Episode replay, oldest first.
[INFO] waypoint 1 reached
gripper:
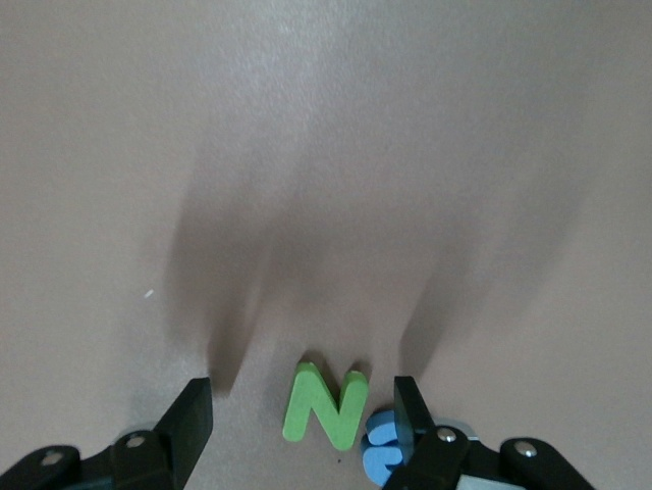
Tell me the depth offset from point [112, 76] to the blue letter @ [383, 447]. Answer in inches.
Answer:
0.9 inches
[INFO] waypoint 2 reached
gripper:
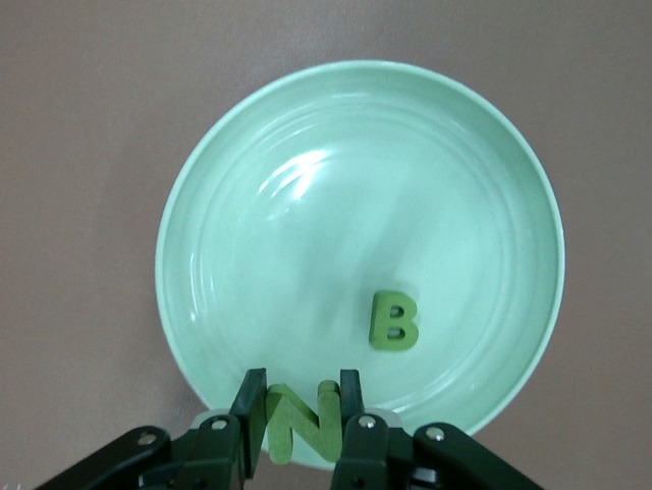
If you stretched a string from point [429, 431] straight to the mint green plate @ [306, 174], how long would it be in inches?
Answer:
5.3 inches
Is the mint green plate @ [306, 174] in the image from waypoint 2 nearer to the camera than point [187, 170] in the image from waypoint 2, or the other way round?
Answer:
point [187, 170] in the image from waypoint 2
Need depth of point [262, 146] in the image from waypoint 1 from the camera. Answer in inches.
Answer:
5.7 inches
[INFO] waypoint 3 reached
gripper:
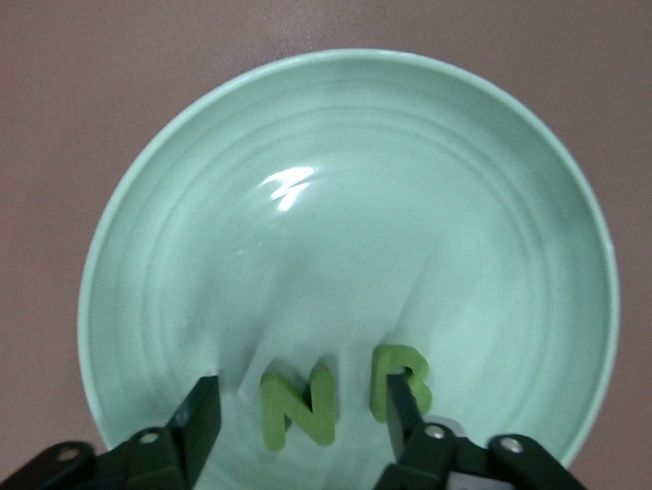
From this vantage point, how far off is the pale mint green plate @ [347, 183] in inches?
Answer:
6.3 inches
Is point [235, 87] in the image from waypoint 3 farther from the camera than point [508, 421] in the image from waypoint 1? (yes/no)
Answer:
no
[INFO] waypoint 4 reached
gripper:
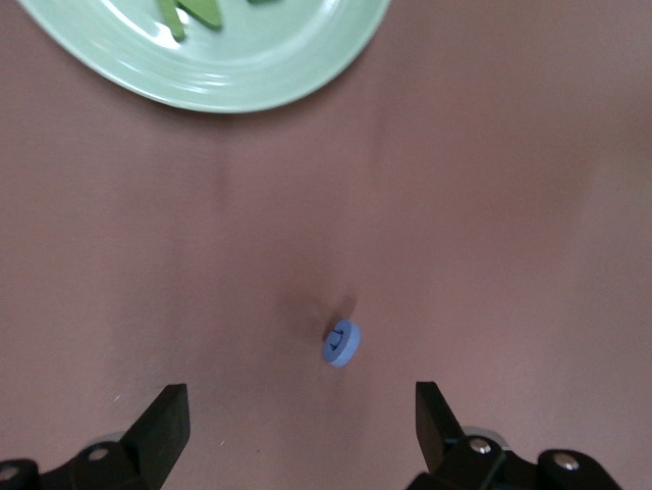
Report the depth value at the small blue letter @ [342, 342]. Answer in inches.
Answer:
10.0 inches
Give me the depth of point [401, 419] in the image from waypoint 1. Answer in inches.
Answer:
5.3 inches
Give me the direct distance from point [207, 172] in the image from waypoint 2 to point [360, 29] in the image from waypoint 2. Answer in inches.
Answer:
4.2 inches
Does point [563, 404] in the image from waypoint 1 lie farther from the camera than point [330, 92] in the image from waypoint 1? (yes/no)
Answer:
yes
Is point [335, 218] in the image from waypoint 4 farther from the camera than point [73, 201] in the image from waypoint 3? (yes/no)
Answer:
yes
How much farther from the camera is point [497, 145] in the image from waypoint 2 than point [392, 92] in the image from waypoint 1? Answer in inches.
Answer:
2.0 inches
